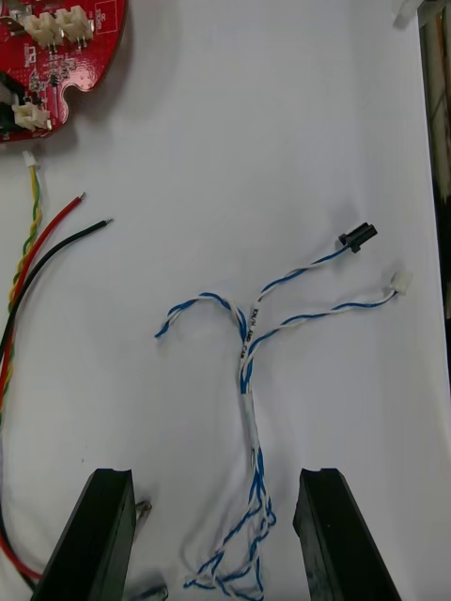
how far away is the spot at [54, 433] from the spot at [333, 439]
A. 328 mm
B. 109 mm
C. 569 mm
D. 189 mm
B. 109 mm
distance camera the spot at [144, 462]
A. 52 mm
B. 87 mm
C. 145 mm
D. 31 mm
C. 145 mm
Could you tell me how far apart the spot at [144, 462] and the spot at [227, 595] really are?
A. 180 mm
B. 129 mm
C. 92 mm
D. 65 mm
D. 65 mm
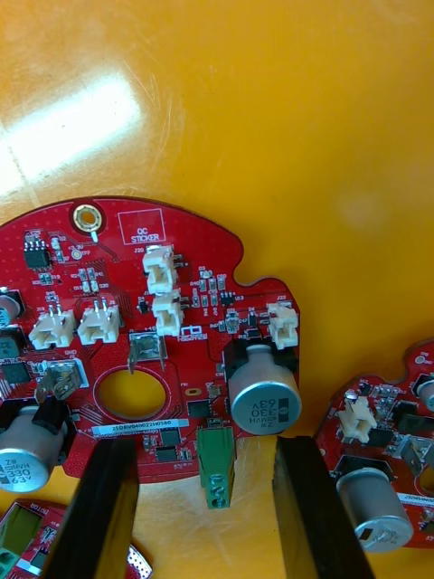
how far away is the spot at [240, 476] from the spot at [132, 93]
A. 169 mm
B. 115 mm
B. 115 mm
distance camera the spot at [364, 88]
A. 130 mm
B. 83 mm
B. 83 mm
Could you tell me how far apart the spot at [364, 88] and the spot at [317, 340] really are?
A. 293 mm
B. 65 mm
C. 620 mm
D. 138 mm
B. 65 mm
